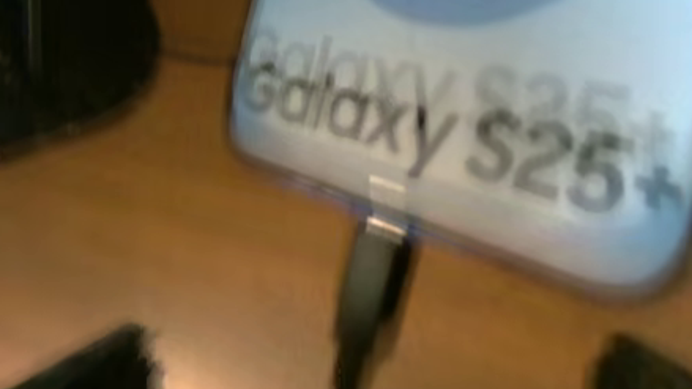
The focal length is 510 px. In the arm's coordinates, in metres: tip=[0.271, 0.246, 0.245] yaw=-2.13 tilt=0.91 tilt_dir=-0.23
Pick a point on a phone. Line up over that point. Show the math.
Phone: at (503, 27)
Where the gripper would land: (540, 377)
Error right in the picture ≈ 0.033 m, after correcting for the viewing angle (in raw pixels, the point is left of the landing spot)
Error up in the picture ≈ 0.036 m
Picture right, in the arm's axes = (cos(yaw), sin(yaw)) = (cos(-2.13), sin(-2.13)) = (-0.531, -0.848)
Picture up, in the arm's axes = (-sin(yaw), cos(yaw)) = (0.848, -0.531)
Move = error right · picture right + error up · picture up = 0.033 · (-0.531, -0.848) + 0.036 · (0.848, -0.531) = (0.013, -0.047) m
New position = tip + move = (0.271, 0.246) + (0.013, -0.047) = (0.284, 0.199) m
Length of the move = √(0.013² + (-0.047)²) = 0.049 m
Lined up before moving (within 0.02 m)? 0.049 ≥ 0.02, so no
